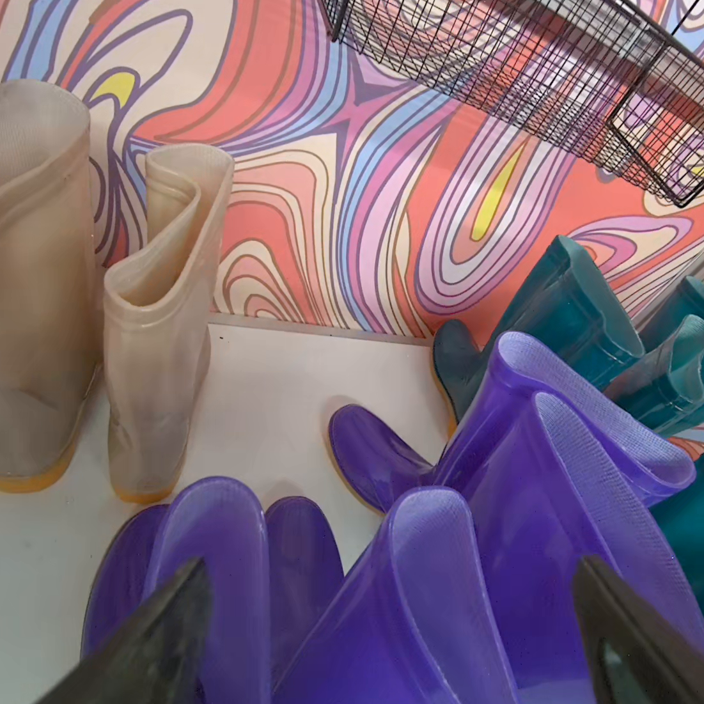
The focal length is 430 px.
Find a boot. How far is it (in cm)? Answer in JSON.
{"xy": [160, 285], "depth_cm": 22.8}
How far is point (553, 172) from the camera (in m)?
0.583
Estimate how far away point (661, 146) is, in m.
0.592
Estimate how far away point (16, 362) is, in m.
0.251
